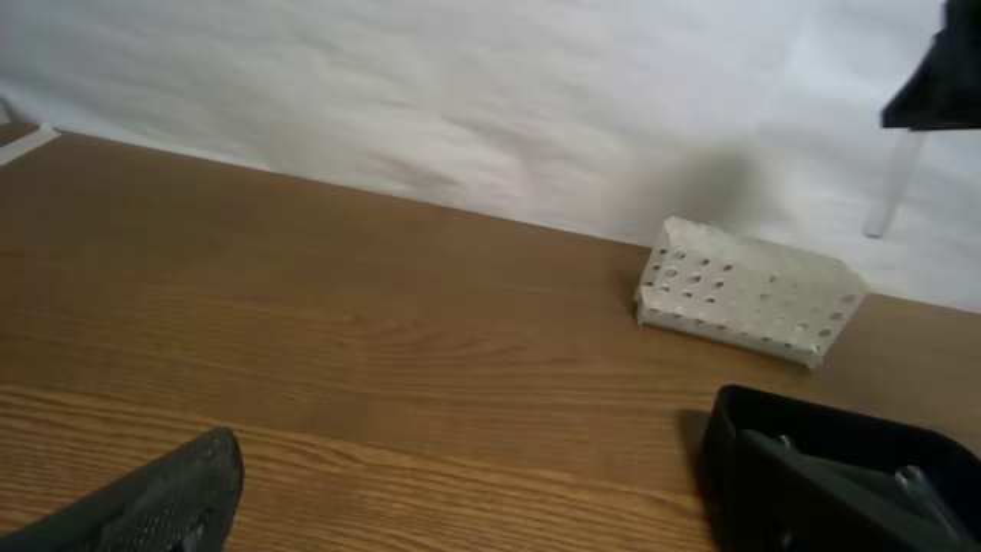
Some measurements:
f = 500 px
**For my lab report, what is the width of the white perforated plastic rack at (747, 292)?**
10.2 centimeters

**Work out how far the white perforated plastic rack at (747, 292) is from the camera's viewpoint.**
46.3 centimeters

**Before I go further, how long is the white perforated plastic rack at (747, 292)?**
19.5 centimeters

